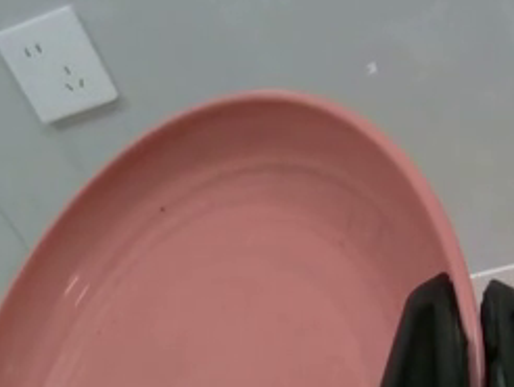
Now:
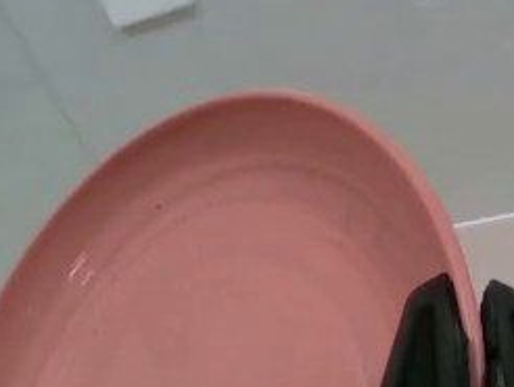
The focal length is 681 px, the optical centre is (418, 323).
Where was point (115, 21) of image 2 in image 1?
[43, 118]
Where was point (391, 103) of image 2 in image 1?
hidden
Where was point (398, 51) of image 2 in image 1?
hidden
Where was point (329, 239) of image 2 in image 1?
moved
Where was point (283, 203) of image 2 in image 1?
moved
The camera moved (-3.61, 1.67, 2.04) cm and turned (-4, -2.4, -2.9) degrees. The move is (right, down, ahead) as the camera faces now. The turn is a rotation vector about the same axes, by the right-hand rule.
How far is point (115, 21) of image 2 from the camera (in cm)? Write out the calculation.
Same point in image 1: (43, 118)
Lens distortion: small
Corrected for the turn = (43, 118) rotated by (4, 2.4, 2.9) degrees = (83, 52)
Disparity in x = 83 - 115 = -32 px
Pixels from centre = 83 - 418 = -335 px
Depth = (focal length * move right - pixels from centre * move ahead) / disparity = (681 * (-3.61) - (-335) * 2.04) / (-32) = (-2458.41 - (-683.4)) / (-32) = -1775.01 / (-32) = 55.5 cm
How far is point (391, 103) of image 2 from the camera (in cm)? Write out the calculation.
Same point in image 1: hidden, so can't triangulate
Depth by eye ≈ 57.3 cm
